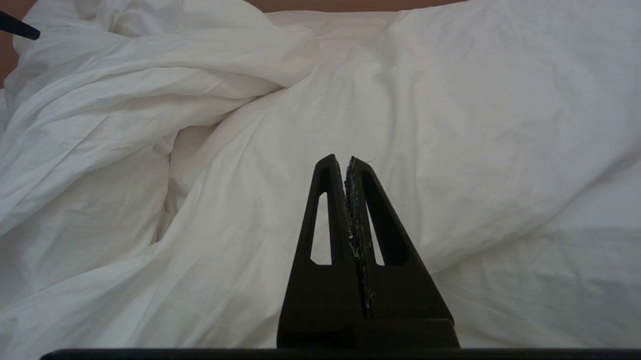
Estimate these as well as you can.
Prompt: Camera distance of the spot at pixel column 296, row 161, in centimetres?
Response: 33.7 centimetres

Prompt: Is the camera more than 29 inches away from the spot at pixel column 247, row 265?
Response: no

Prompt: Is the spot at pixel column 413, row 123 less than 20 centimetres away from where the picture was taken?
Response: no

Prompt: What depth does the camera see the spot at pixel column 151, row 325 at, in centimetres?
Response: 26.4 centimetres

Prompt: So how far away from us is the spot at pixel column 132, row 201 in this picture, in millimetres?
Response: 314 millimetres

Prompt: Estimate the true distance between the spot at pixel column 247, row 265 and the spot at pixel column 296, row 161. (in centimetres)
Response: 11.5 centimetres

